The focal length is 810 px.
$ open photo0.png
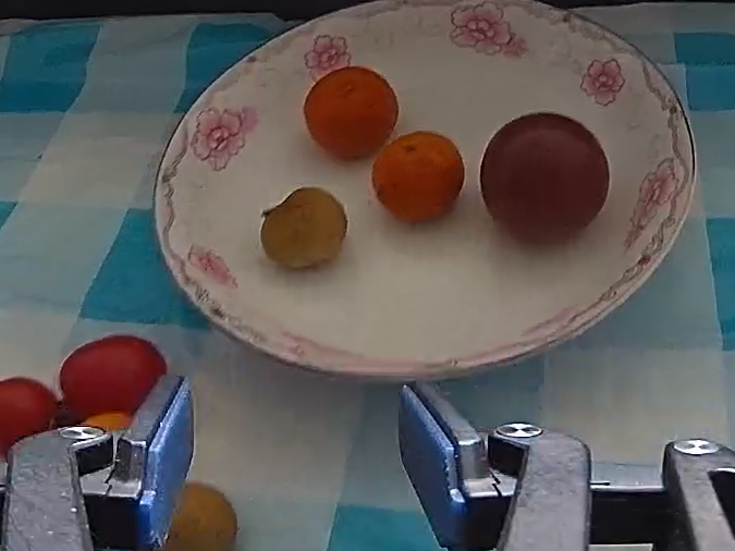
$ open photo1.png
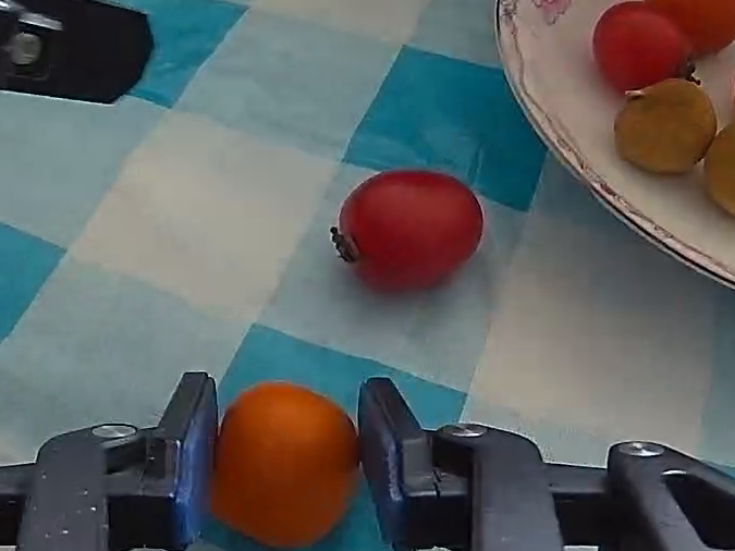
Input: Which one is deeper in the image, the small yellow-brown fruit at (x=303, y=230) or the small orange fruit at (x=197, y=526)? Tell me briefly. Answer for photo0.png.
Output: My answer is the small yellow-brown fruit.
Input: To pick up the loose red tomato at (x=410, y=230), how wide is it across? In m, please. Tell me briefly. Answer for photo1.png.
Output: About 0.036 m, judging by the image.
